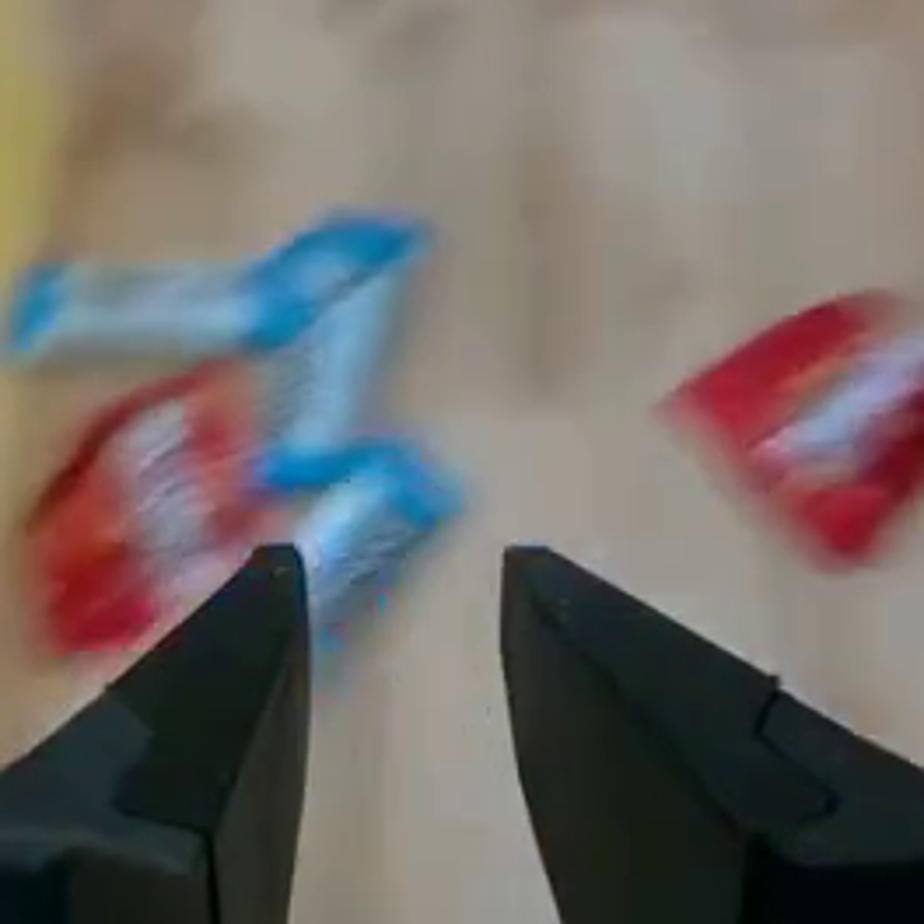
I'm curious how wide the red packet at (148, 505) is. Measure in centimeters. Leave out the unit.
6.8
What is the depth value of the red packet at (148, 505) (centimeters)? Leave out the unit.
33.7
